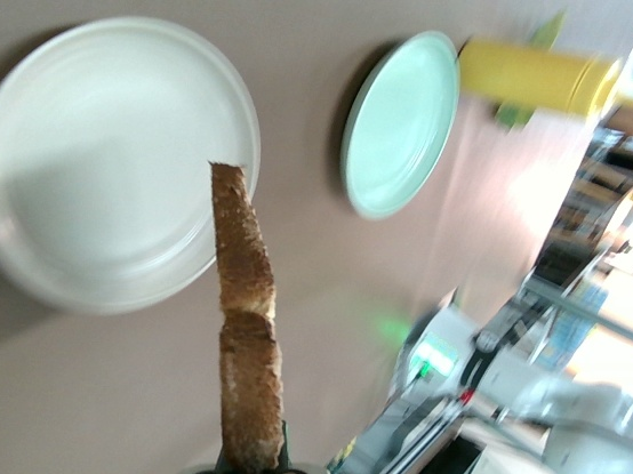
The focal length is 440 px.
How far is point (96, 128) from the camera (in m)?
0.28
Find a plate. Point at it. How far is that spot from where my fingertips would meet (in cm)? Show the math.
Where the fingertips would meet: at (259, 446), depth ≈ 16.4 cm
Plate: at (98, 136), depth ≈ 27.8 cm
Forward = object depth - fingertip depth = 27.8 - 16.4 = 11.4 cm
Right of the fingertips ≈ -10.8 cm
Down from the fingertips ≈ -15.2 cm
Distance = √(forward² + right² + down²) = √(11.4² + (-10.8)² + (-15.2)²) = 21.9 cm
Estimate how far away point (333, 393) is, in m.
0.76
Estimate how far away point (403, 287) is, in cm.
76.5
